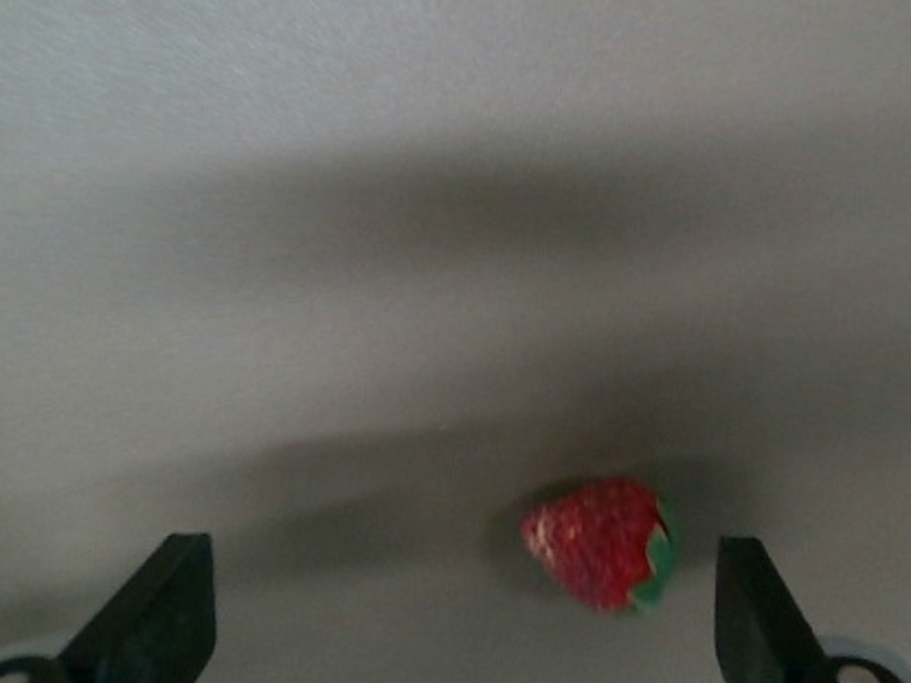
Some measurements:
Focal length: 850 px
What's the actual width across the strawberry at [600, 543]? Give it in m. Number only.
0.033
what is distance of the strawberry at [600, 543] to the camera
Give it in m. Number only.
0.202
